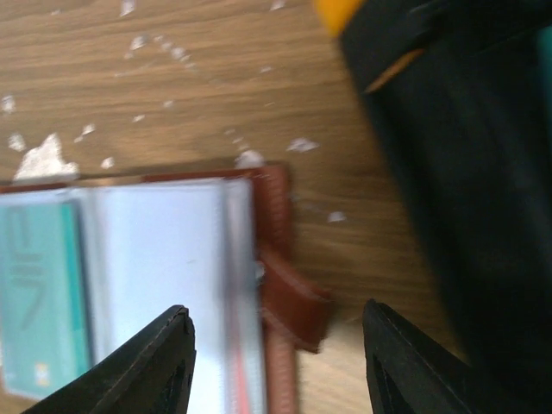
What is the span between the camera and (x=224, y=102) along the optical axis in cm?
12.2

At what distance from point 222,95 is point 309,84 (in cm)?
3.3

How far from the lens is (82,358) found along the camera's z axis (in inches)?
5.42

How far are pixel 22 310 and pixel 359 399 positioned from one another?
5.78 inches

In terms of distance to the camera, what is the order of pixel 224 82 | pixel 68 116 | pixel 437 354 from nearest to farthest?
pixel 437 354 → pixel 224 82 → pixel 68 116

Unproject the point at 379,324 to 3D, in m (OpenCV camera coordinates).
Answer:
(0.027, 0.030, 0.087)

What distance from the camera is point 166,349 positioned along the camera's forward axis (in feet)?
0.26

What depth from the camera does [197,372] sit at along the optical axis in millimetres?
116

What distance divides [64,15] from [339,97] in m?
0.13

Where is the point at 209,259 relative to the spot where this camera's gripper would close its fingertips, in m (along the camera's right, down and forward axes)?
(-0.023, -0.016, 0.015)

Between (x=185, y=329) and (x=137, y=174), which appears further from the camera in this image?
(x=137, y=174)

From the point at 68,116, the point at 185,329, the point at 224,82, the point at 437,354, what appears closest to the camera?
the point at 437,354

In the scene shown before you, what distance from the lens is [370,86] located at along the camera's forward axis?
0.239 feet

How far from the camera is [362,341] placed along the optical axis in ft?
0.36

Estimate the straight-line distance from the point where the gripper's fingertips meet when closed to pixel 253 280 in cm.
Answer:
1.9

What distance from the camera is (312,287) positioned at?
0.347 ft

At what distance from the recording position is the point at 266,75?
0.381 feet

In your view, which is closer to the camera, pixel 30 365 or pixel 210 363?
pixel 210 363

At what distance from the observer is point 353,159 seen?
10.8cm

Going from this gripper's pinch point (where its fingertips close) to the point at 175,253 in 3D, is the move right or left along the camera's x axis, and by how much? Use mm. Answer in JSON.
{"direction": "left", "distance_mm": 35}

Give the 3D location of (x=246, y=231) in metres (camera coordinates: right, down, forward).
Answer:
(-0.010, 0.007, 0.109)

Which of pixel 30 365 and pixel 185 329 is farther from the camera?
pixel 30 365

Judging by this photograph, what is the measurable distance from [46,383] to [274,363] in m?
0.11

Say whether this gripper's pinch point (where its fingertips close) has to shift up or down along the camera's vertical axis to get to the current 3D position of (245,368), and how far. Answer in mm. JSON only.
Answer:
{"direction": "down", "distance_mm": 21}

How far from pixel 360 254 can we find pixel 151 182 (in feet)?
0.26

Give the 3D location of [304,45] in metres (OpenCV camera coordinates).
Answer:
(0.009, -0.054, 0.111)

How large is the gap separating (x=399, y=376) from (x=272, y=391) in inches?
2.48
